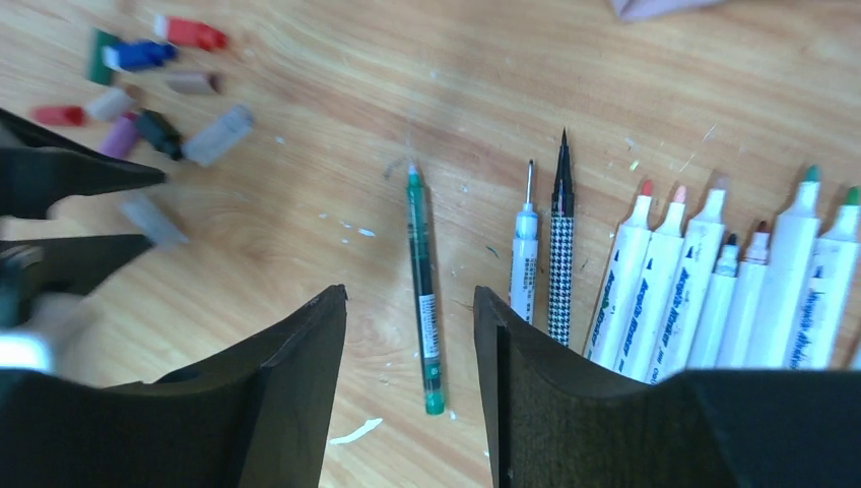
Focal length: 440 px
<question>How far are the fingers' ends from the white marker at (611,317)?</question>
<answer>The fingertips are 0.091m from the white marker at (611,317).</answer>
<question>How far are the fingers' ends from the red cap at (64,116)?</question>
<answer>The fingertips are 0.261m from the red cap at (64,116).</answer>
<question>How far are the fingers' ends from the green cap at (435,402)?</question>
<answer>The fingertips are 0.088m from the green cap at (435,402).</answer>
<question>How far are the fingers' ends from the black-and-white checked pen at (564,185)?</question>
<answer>The fingertips are 0.088m from the black-and-white checked pen at (564,185).</answer>
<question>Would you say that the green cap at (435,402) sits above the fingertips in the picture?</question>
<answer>No.</answer>
